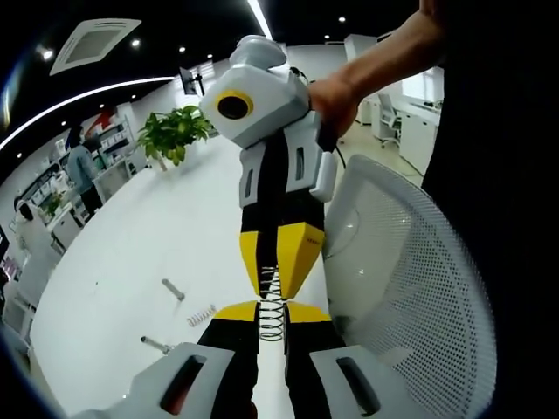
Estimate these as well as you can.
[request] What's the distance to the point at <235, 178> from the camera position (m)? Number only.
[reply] 0.618
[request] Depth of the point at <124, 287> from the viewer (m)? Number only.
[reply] 0.304
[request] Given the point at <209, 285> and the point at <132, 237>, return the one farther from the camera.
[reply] point at <132, 237>
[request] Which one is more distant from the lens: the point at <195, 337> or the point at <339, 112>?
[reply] point at <195, 337>
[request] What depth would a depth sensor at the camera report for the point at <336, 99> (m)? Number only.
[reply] 0.150
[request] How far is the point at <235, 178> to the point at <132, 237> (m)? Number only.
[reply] 0.405
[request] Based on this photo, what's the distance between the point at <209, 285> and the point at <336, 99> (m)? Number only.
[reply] 0.334
